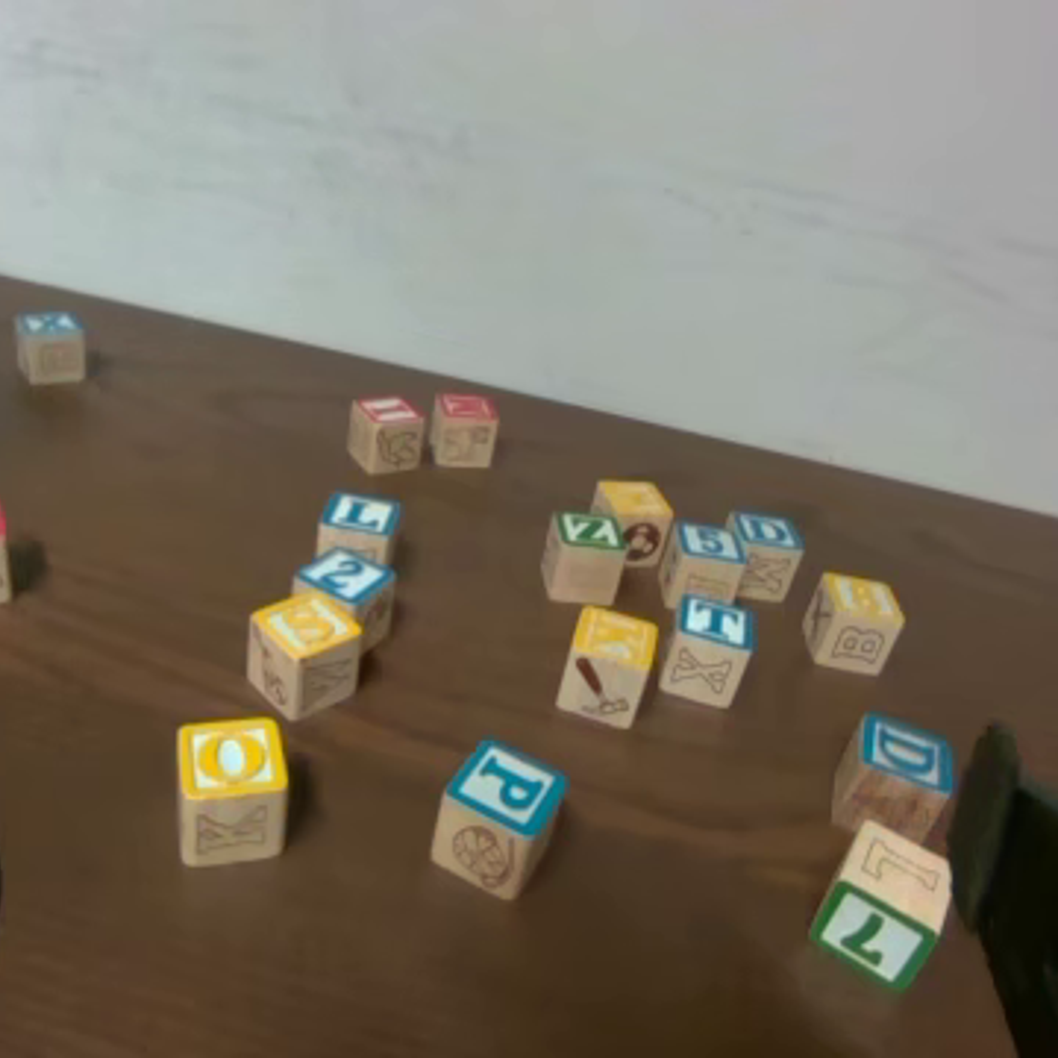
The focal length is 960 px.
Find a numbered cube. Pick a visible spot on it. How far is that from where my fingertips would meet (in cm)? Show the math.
Where the fingertips would meet: at (465, 875), depth: about 9.5 cm
Numbered cube: at (877, 927), depth: about 28.2 cm
Forward = object depth - fingertip depth = 28.2 - 9.5 = 18.7 cm
Right of the fingertips: about 12.2 cm
Down from the fingertips: about 8.5 cm
Straight-line distance = sqrt(forward^2 + right^2 + down^2) = sqrt(18.7^2 + 12.2^2 + 8.5^2) = 23.9 cm
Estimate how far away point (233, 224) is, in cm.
61.0
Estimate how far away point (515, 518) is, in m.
0.48
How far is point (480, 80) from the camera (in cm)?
54.1
